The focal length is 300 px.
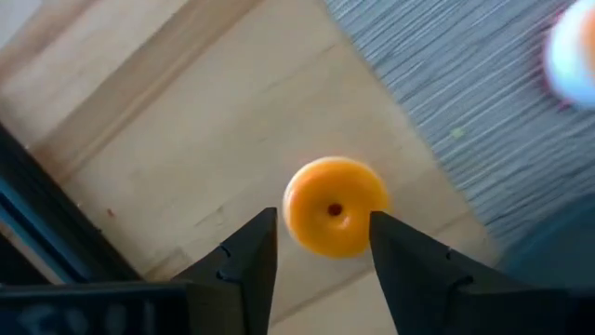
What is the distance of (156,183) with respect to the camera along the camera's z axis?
16.8cm

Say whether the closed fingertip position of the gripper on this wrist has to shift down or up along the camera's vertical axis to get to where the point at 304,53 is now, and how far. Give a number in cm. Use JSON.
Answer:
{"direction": "up", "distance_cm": 7.6}

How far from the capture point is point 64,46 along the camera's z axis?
0.503 feet

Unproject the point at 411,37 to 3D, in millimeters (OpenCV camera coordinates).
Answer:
(52, -62, 140)

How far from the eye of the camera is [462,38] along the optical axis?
5.43 inches

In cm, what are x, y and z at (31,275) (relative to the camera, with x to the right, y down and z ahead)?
(-16.4, 6.4, 18.1)

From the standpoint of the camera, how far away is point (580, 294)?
1.48 inches

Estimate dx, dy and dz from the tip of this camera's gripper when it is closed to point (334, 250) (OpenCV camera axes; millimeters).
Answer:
(5, 17, 26)

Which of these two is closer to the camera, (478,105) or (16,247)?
(478,105)

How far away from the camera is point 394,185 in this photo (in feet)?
0.517

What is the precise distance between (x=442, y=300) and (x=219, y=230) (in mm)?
132

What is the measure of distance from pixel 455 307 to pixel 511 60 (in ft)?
0.426

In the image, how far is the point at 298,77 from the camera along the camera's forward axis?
0.486ft

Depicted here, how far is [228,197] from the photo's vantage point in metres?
0.166

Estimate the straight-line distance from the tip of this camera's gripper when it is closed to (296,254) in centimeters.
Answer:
7.0

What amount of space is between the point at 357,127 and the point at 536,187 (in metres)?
0.097

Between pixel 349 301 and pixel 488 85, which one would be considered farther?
pixel 349 301

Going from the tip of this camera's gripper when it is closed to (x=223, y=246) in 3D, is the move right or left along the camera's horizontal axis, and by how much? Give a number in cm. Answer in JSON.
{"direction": "left", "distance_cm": 2.9}

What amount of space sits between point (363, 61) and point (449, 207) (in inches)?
3.46

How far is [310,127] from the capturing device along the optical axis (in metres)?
0.153

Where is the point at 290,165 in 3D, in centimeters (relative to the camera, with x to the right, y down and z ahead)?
(-0.5, -0.3, 15.9)

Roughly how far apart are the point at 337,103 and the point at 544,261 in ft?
0.444

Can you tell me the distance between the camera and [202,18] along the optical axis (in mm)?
145

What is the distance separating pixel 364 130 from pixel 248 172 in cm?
6.5

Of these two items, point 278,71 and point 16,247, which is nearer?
point 278,71
